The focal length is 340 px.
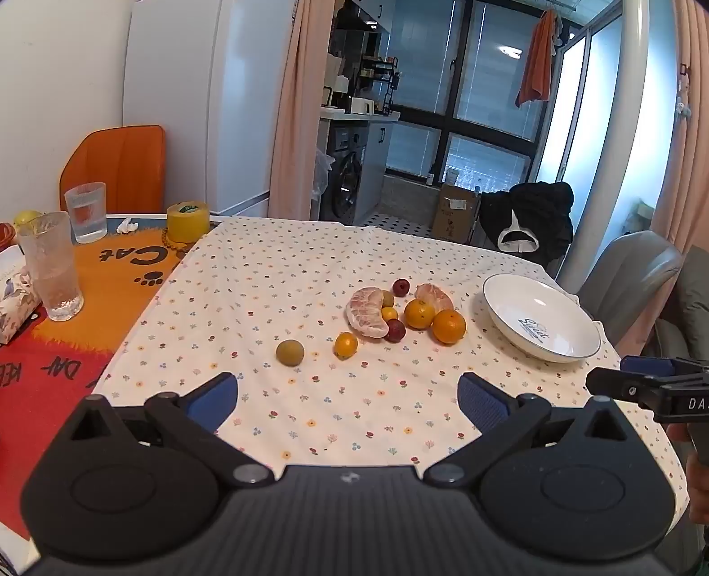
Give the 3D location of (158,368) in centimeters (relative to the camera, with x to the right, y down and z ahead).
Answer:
(-19.3, 7.9, 28.4)

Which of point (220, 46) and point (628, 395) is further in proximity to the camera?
point (220, 46)

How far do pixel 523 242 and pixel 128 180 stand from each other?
149.6cm

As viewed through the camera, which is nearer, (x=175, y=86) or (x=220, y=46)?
(x=220, y=46)

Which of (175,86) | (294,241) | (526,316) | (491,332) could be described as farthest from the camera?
(175,86)

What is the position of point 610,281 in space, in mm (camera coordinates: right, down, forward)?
(1049, -36, 1077)

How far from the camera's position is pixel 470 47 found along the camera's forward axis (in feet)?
7.115

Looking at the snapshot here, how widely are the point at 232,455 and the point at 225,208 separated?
1114 millimetres

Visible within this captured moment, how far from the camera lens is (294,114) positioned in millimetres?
1170

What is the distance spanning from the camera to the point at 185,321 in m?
0.351

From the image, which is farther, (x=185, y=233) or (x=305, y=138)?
(x=305, y=138)

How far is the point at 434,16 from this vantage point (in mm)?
2157

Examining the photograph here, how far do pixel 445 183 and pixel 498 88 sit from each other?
3.276 ft

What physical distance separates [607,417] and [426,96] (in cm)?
304.9

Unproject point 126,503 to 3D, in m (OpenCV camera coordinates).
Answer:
(-0.042, 0.039, 0.041)

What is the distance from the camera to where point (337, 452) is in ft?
0.830

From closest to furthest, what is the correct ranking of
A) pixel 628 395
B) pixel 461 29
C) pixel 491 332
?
pixel 628 395
pixel 491 332
pixel 461 29

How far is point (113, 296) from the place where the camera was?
0.365m

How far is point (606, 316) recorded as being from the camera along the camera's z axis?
3.350ft

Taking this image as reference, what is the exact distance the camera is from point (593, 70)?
1.255m

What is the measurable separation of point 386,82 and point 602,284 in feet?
7.667

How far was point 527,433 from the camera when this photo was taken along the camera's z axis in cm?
7.0

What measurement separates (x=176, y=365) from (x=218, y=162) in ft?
2.749
